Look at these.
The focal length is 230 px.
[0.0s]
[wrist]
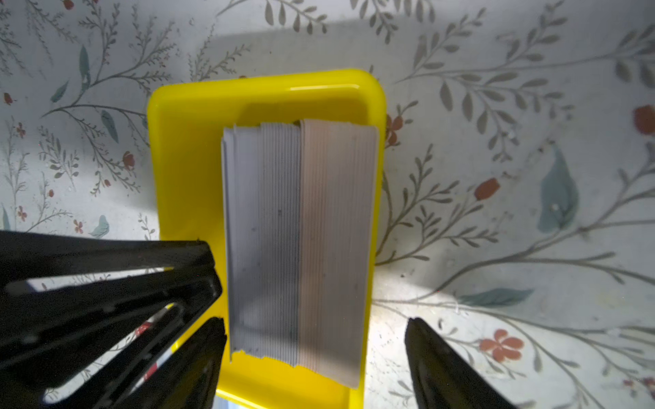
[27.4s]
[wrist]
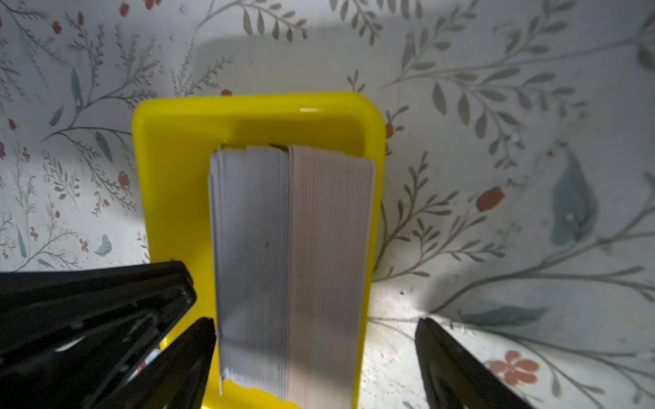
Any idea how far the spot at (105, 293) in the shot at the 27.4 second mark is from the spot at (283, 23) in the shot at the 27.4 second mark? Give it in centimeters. 11.8 cm
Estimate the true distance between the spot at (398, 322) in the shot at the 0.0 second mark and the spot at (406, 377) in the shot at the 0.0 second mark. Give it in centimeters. 3.0 cm
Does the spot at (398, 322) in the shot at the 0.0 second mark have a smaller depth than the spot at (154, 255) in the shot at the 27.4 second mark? Nope
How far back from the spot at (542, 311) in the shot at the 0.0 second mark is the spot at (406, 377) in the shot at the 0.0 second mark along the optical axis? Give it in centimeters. 2.4 cm
